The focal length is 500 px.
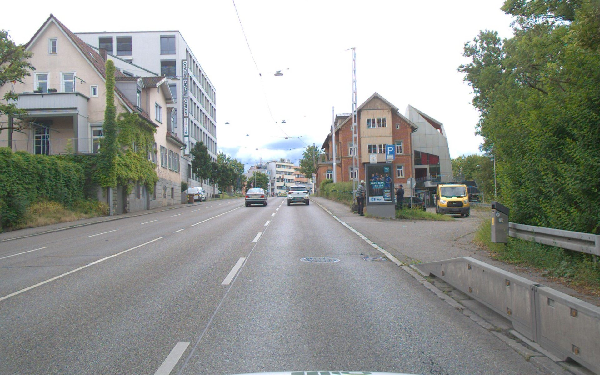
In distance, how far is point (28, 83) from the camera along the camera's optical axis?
36252mm

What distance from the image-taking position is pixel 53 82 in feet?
119

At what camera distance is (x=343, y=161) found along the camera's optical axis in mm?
72810

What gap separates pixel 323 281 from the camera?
8293 millimetres

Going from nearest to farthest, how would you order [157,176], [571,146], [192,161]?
1. [571,146]
2. [157,176]
3. [192,161]

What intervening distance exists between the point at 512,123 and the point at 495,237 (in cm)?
243

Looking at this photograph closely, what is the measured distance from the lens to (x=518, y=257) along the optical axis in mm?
10302

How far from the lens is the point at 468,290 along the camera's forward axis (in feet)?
22.9

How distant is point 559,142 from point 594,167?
1347 mm

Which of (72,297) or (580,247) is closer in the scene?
(72,297)

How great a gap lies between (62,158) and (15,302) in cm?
2750

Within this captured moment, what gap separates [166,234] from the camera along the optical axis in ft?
54.4

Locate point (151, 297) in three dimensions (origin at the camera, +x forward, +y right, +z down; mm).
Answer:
(7042, -2138, 1510)

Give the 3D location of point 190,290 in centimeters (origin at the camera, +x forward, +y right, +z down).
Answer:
(753, -172, 151)

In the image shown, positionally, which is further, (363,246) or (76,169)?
(76,169)

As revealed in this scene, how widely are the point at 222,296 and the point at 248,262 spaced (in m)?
3.18

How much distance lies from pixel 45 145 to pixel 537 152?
38470mm

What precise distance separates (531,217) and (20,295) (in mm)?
9647

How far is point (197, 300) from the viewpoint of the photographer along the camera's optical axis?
670 centimetres

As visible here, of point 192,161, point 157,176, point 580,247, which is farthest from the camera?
point 192,161

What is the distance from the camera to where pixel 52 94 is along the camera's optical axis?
34436 mm

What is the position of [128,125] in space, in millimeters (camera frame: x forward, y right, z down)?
(36193, -12656, -4045)

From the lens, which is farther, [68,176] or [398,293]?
[68,176]
